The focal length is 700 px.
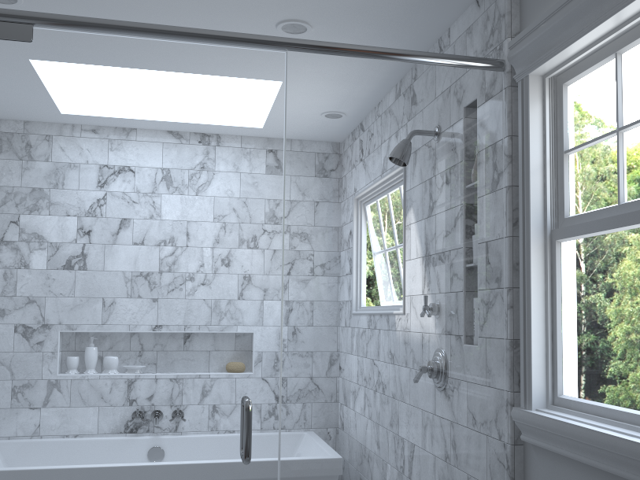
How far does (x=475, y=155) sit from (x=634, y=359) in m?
7.97

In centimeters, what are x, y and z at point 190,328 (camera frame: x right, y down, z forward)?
(-114, 78, 614)

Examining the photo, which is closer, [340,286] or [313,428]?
[313,428]

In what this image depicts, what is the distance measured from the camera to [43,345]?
5844mm

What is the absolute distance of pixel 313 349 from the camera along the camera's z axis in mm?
6386

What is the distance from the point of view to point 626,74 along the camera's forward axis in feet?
45.0

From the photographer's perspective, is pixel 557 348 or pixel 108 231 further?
pixel 108 231

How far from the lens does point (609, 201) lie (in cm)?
1329

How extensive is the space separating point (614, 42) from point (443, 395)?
140 inches

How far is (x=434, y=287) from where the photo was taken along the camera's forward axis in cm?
558

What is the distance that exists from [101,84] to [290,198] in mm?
2168

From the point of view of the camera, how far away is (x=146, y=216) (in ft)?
21.7

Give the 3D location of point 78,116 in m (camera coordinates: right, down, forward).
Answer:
(-2.32, -1.19, 6.84)

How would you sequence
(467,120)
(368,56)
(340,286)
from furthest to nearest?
(340,286), (467,120), (368,56)

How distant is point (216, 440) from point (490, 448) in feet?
7.42

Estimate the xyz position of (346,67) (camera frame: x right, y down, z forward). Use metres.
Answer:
(0.26, -1.66, 6.76)

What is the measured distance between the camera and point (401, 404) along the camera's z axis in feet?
17.4

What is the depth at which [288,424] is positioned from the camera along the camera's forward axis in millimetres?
5974

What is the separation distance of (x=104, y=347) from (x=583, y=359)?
9.53 m

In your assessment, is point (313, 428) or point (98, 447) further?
point (313, 428)

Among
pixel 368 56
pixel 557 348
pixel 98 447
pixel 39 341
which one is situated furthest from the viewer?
pixel 39 341

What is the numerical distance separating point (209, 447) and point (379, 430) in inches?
55.0

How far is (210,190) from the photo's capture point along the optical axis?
6.92 m
